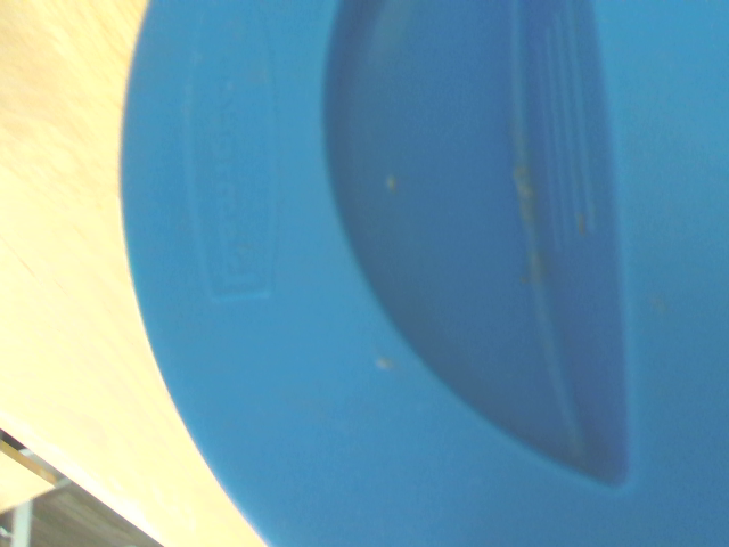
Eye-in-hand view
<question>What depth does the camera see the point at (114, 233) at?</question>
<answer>It's about 34.6 cm away.</answer>
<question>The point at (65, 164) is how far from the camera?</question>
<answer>Somewhere near 31.2 cm.</answer>
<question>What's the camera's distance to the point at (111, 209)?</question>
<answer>33.6 cm.</answer>
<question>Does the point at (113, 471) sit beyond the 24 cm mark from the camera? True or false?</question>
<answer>true</answer>
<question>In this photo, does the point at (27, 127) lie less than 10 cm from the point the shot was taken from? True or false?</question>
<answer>false</answer>
